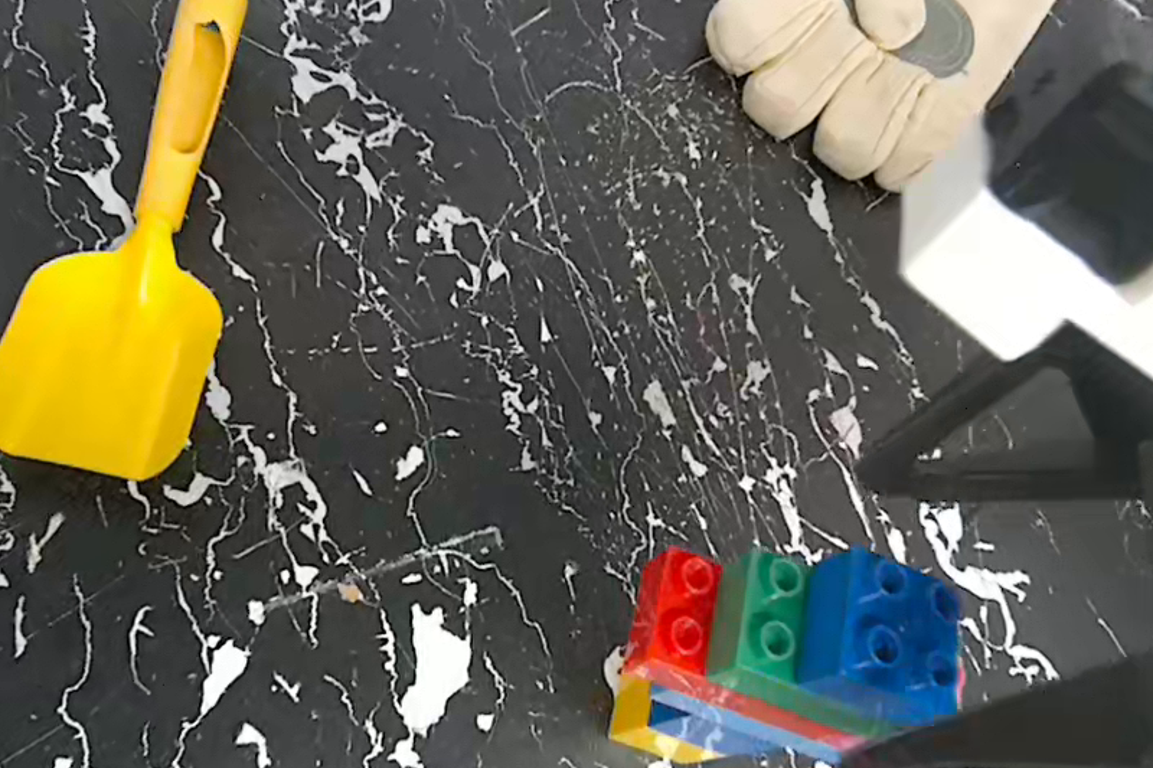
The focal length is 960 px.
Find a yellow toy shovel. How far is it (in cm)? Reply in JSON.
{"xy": [98, 373], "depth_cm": 32.8}
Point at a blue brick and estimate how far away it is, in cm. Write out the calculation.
Pixel: (877, 656)
Edges: (804, 625), (959, 648)
Apparent size = √((959 − 804)² + (648 − 625)²) = 157 px
Physical size ≈ 3.7 cm
Depth = focal length × physical size / apparent size = 960 × 3.7 / 157 = 22.6 cm
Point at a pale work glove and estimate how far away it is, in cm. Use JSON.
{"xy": [877, 25], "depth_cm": 50.7}
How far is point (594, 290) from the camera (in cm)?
42.3
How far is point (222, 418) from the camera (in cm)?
36.0
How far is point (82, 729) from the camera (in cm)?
31.4
